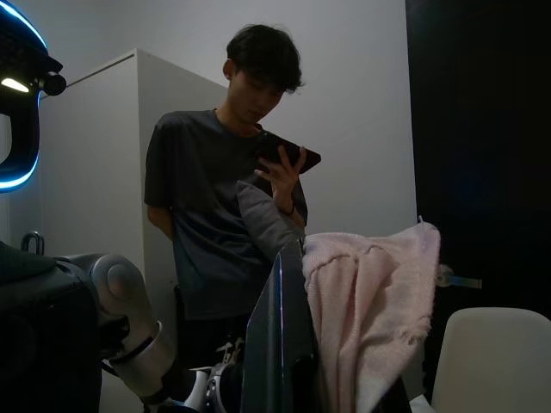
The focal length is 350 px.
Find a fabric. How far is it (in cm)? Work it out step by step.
Position in the image: (198, 159)
Edge pixels: (208, 110), (208, 318)
Span in pixels = 318 − 110 = 208 px
Physical span ≈ 57.1 cm
Distance from the camera = focal length × physical span ÷ span in pixels = 350 × 57.1 ÷ 208 = 96.1 cm
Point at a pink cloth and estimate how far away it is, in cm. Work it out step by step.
Position in the image: (370, 286)
Edge pixels: (314, 326), (430, 314)
Span in pixels = √((430 − 314)² + (326 − 314)²) = 117 px
Physical span ≈ 2.4 cm
Distance from the camera = focal length × physical span ÷ span in pixels = 350 × 2.4 ÷ 117 = 7.2 cm
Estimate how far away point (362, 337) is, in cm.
7.0
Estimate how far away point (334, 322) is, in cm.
7.1
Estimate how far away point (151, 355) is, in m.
0.352
